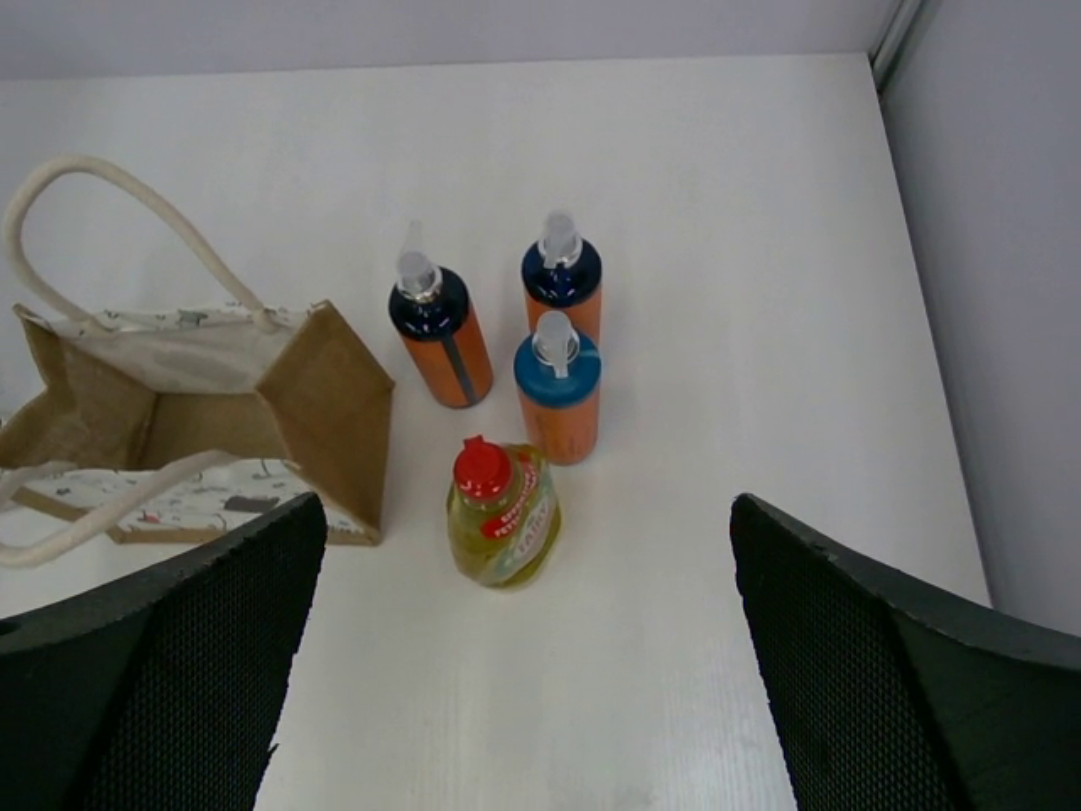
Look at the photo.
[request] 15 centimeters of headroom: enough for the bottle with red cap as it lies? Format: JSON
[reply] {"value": false}
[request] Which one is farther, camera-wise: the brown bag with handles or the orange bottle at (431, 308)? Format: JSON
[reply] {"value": "brown bag with handles"}
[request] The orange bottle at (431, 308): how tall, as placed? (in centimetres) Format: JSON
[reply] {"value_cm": 17.6}
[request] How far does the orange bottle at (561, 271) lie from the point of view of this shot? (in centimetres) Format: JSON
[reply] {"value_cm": 42.9}
